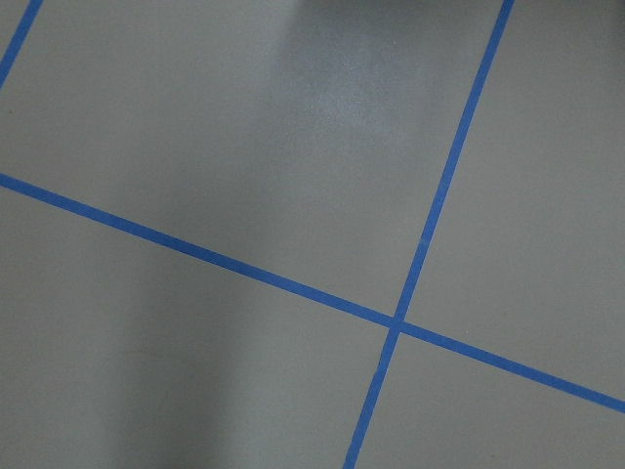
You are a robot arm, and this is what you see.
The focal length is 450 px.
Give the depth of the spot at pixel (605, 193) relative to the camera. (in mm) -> About 433 mm
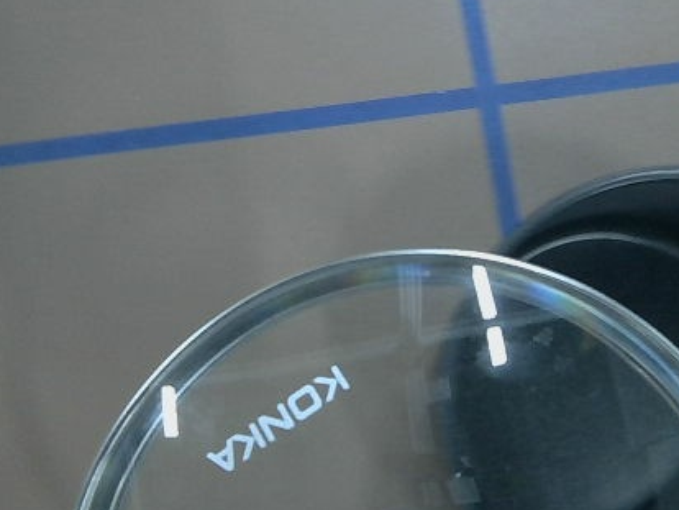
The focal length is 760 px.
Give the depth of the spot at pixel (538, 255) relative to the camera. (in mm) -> About 333 mm
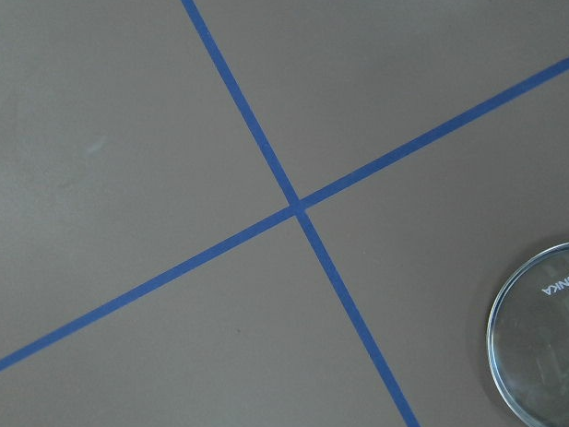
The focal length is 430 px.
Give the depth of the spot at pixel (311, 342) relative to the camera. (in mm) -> About 384 mm
